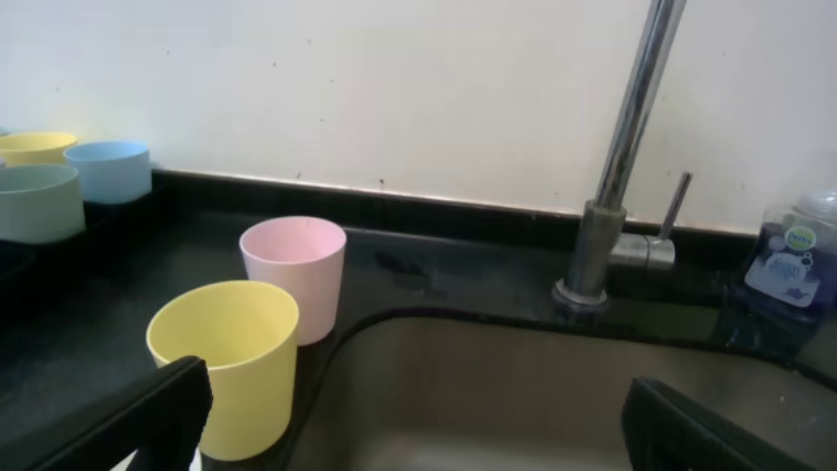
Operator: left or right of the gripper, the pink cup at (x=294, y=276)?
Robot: left
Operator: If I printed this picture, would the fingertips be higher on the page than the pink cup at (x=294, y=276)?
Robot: no
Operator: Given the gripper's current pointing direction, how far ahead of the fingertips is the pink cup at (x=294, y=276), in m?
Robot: 0.160 m
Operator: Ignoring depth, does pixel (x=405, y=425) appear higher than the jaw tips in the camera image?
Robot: no
